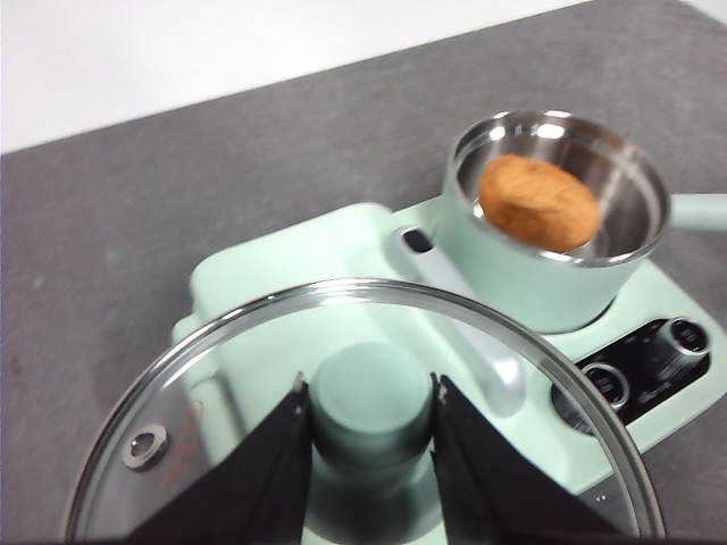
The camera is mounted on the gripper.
Please tell me the depth of the potato seen at (536,203) as seen from the camera. Report lengths in mm. Roughly is fine. Answer: 369
